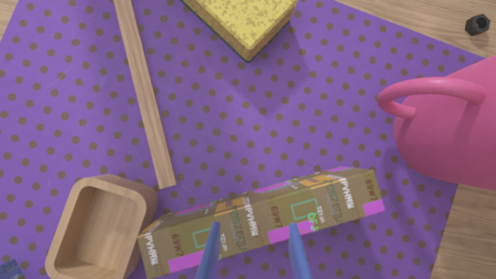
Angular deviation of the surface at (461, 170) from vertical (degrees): 3
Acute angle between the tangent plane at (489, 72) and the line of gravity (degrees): 1
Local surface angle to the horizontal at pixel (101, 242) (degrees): 0
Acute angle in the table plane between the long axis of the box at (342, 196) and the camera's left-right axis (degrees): 15
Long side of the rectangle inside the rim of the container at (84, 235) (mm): 65
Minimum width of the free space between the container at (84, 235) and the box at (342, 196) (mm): 6
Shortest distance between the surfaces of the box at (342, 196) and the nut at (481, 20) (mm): 176
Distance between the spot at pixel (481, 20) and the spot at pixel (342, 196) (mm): 224
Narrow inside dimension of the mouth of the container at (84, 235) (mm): 44
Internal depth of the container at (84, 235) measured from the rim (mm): 25
